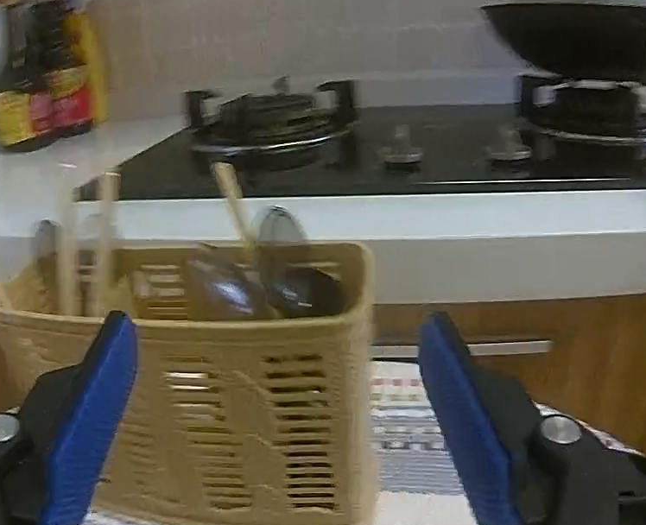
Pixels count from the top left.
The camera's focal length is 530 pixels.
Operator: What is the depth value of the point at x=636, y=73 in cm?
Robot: Around 48.4 cm
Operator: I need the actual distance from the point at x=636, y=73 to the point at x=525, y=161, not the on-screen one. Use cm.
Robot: Around 19.5 cm
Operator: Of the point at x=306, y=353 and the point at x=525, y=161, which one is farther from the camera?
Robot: The point at x=525, y=161
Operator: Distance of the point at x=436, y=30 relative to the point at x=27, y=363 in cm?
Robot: Around 80.3 cm
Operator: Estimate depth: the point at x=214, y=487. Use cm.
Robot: Around 25.0 cm
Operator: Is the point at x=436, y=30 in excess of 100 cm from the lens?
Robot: No
